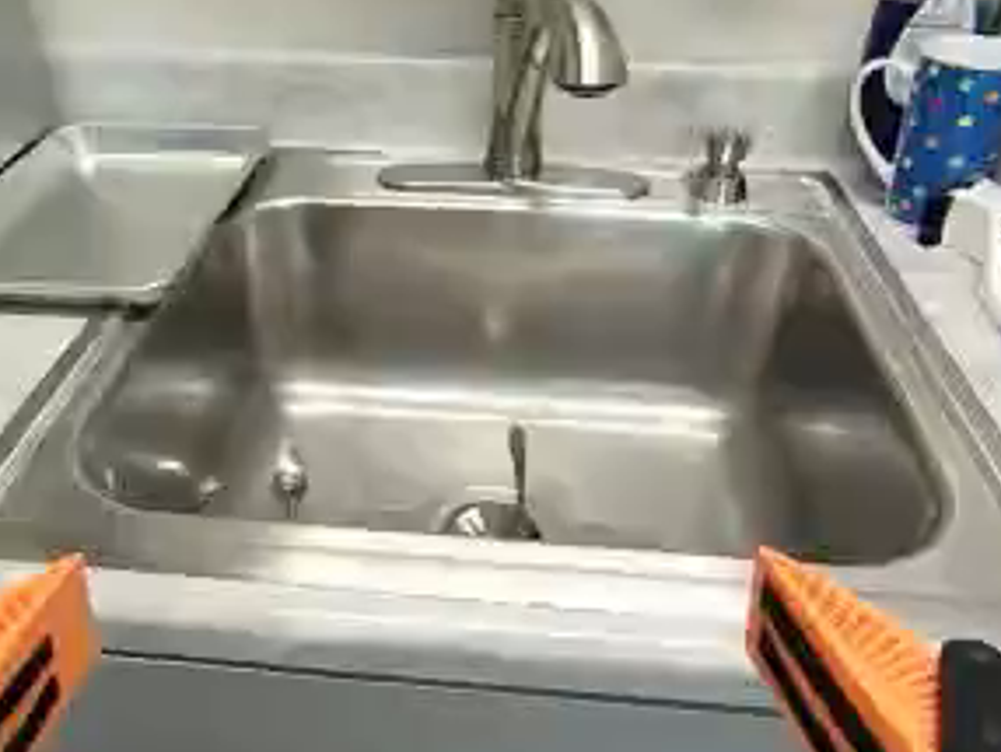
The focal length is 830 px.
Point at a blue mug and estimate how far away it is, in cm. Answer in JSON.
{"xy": [967, 89], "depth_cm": 59.9}
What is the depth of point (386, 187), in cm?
74.8
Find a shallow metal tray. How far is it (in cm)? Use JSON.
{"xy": [96, 218], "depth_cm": 71.5}
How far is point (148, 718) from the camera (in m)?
0.454
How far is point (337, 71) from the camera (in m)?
0.792
